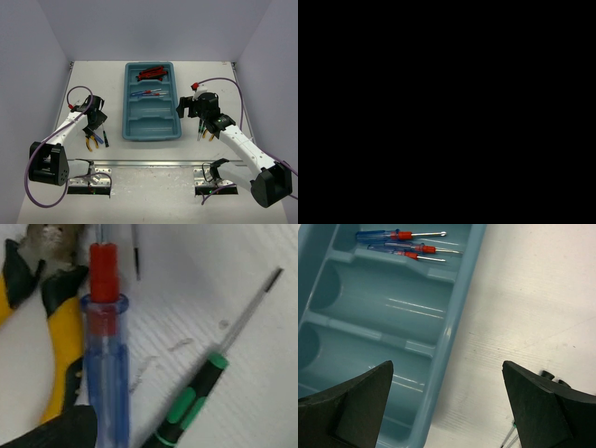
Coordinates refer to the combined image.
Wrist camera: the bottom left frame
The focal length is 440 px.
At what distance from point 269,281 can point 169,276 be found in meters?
0.045

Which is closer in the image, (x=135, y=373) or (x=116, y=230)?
(x=116, y=230)

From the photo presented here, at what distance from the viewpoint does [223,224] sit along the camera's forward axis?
18.7 centimetres

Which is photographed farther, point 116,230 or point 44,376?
point 44,376

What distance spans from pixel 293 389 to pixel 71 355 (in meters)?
0.110

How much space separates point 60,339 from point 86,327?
0.013 metres

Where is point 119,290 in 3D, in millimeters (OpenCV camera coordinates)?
(-12, -20, 198)

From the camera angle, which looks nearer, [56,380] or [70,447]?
[70,447]

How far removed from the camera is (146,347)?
0.684 ft

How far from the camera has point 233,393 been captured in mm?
216

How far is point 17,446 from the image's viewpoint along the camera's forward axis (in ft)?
0.355

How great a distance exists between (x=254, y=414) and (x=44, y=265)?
123 mm

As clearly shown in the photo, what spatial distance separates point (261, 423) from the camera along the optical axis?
223mm

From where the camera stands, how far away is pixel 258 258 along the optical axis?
0.629ft

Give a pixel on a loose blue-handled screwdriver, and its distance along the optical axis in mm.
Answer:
(108, 389), 204 mm

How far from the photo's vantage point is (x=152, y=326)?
20.5 centimetres

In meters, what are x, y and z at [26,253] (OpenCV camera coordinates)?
(-0.048, -0.032, 0.185)

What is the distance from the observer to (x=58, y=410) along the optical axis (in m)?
0.210
